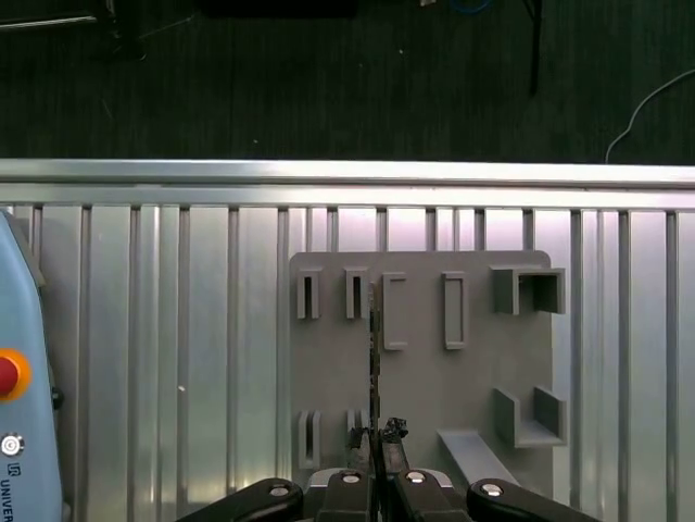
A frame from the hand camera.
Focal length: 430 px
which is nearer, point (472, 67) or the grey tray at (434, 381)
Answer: Pretty sure it's the grey tray at (434, 381).
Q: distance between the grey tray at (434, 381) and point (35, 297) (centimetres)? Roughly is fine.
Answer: Somewhere around 30cm.
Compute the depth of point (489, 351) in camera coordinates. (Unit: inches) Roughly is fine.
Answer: The camera is 13in from point (489, 351).
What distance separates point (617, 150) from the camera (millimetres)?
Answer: Roughly 1198mm from the viewpoint.
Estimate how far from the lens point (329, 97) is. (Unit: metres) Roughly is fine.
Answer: About 1.18m from the camera.
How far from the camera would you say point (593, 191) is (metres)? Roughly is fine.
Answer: Its depth is about 0.35m.
